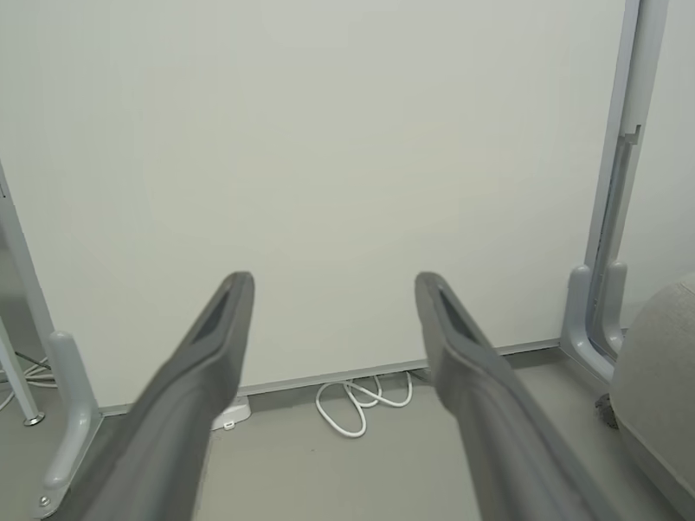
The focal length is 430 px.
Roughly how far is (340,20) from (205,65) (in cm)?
19.9

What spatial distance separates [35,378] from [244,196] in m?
0.75

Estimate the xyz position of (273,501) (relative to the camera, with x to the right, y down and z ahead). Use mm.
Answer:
(-116, 376, 655)

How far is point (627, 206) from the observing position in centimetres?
77.8

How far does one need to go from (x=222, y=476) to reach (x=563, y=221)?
2.449 feet

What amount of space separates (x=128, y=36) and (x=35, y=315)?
0.46m

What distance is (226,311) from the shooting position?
0.296ft

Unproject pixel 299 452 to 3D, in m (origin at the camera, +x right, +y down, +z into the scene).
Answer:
(-0.084, 0.337, 0.739)

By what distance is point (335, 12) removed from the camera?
0.58m

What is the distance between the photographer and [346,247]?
2.354 feet

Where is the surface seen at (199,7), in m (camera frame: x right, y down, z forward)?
(-0.198, -0.339, 0.552)

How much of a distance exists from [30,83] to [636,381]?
3.036 ft

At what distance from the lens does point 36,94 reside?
0.56 meters

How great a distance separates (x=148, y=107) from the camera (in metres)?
0.59

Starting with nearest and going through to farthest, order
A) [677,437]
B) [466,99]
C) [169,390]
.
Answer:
1. [169,390]
2. [677,437]
3. [466,99]

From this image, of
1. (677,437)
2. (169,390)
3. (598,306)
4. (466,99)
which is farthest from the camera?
(598,306)

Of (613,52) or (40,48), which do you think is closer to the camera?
(40,48)

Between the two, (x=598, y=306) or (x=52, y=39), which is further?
(x=598, y=306)

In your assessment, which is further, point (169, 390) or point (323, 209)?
point (323, 209)

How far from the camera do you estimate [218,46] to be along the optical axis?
57.3 cm

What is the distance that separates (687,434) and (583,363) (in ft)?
1.09

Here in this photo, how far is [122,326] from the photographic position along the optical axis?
707 mm

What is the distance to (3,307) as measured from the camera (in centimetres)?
134.4
